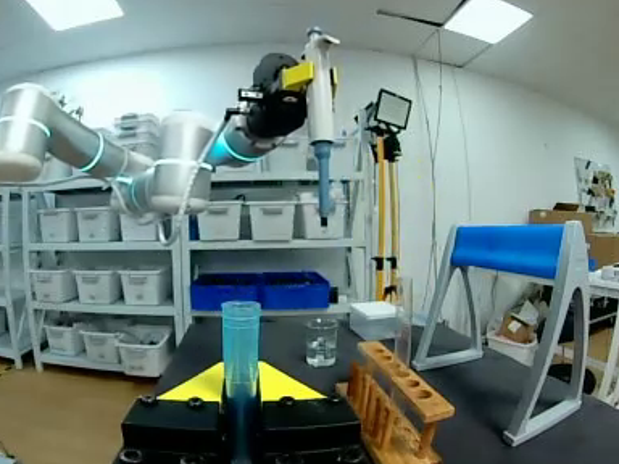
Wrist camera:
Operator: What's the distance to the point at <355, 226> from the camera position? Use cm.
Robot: 256.9 cm
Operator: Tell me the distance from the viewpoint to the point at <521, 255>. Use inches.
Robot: 16.5 in
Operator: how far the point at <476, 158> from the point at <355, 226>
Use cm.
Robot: 151.2 cm
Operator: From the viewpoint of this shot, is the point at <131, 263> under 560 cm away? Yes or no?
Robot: yes
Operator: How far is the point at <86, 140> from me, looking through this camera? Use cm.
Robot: 59.0 cm
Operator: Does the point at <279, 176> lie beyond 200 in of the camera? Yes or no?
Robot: no
